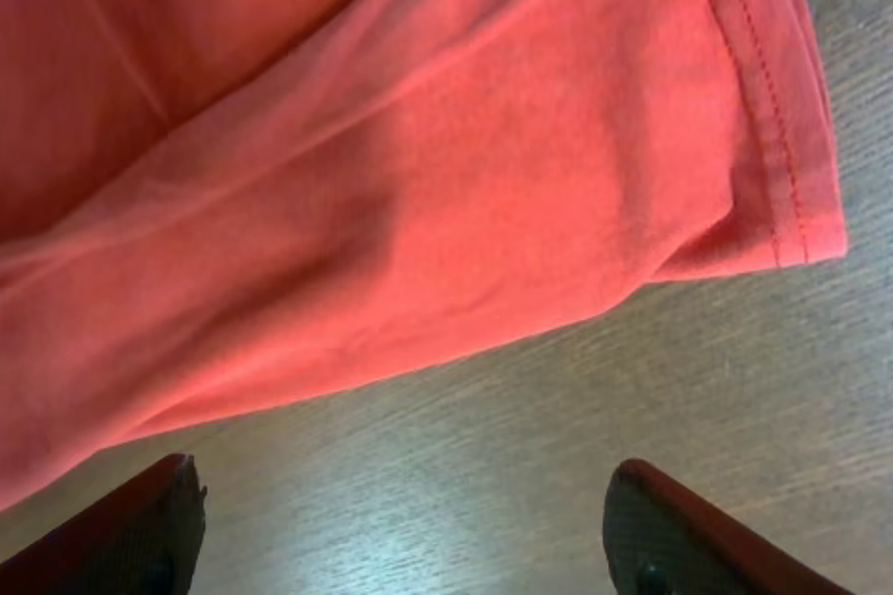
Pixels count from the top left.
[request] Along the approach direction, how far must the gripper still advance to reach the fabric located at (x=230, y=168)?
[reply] 13.1 centimetres
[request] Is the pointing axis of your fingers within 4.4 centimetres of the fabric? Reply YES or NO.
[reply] NO
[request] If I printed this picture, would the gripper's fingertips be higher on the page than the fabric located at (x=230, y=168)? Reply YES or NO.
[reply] NO
